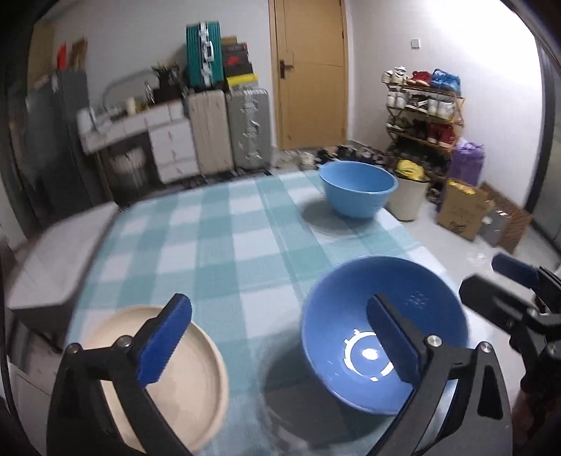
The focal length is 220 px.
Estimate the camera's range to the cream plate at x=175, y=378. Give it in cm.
18.4
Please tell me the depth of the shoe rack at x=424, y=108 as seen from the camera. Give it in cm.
110.2
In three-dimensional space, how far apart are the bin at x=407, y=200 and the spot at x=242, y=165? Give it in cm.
130.8
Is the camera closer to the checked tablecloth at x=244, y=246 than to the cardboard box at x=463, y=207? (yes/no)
Yes
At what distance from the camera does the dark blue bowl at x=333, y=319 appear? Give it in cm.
20.3
